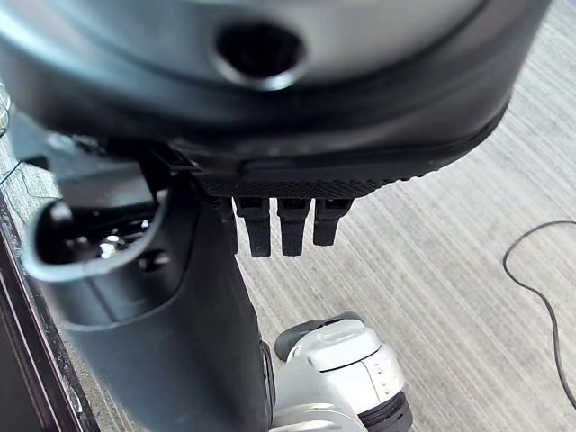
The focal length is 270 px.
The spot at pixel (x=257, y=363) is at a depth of 3 inches.
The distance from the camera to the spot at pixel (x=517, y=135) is 23 inches.
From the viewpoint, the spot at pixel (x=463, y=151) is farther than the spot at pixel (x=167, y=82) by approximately 1 inch.
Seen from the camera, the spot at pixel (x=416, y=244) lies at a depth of 22 inches.
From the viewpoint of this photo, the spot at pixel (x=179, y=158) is 2 inches away.
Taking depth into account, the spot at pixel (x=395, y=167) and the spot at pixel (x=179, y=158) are 2 inches apart.
